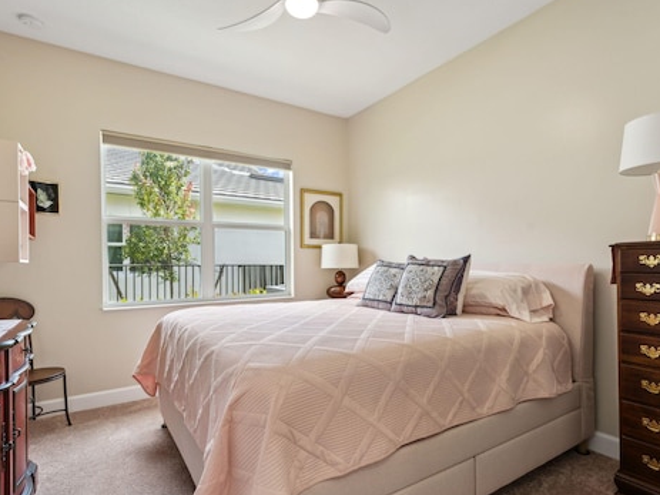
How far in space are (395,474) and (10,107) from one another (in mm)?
3525

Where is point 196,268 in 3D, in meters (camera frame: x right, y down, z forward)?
(-1.29, 0.22, 3.70)

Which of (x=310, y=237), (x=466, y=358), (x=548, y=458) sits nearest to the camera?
(x=466, y=358)

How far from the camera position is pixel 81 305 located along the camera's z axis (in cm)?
307

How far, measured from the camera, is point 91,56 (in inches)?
126

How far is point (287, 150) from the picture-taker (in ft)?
13.5

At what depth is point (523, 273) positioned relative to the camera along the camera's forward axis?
2.53 m

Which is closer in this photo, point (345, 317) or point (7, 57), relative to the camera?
point (345, 317)

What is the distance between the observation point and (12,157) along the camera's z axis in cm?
235

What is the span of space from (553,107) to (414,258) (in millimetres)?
1344

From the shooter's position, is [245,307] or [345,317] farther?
[245,307]

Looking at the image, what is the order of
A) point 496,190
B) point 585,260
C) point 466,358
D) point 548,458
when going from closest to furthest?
point 466,358 < point 548,458 < point 585,260 < point 496,190

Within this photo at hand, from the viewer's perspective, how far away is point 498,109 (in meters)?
2.87

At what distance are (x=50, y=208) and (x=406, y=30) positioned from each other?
300 cm

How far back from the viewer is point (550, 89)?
255 cm

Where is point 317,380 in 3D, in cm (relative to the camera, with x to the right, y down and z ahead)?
(-4, 45, 126)

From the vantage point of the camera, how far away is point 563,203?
2448 mm

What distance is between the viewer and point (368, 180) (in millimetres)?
4222

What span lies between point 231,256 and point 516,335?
9.22ft

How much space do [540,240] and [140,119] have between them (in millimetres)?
3318

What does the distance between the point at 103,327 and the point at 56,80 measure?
1956 millimetres

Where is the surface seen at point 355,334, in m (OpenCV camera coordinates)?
(0.12, 0.40, 1.72)

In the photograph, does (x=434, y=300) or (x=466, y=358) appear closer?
(x=466, y=358)
